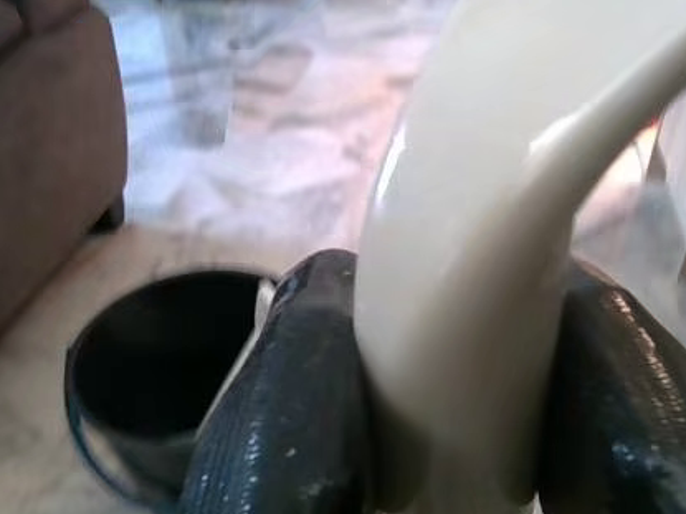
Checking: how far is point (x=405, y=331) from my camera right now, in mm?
Maybe 60 millimeters.
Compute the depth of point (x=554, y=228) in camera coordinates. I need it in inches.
That's 2.2 inches.
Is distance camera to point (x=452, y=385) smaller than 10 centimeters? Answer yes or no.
Yes
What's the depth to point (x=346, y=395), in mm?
Its depth is about 62 millimeters.
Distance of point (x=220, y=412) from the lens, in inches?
Estimated at 2.5 inches.
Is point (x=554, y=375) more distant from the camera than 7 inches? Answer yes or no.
No
